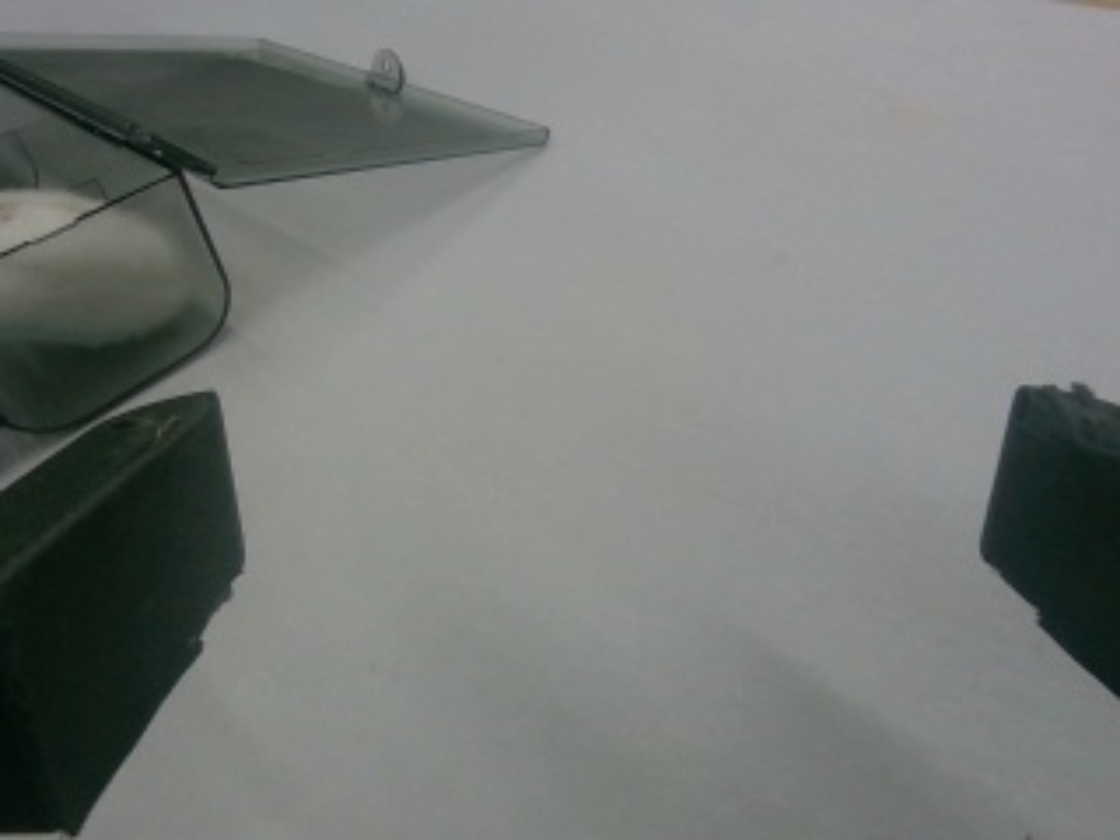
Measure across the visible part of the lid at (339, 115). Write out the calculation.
Physical size ≈ 15.1 cm
Edge pixels: (48, 104), (534, 123)
Apparent size = √((534 − 48)² + (123 − 104)²) = 486 px
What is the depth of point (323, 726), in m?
0.12
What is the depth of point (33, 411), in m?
0.17
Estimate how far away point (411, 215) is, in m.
0.24
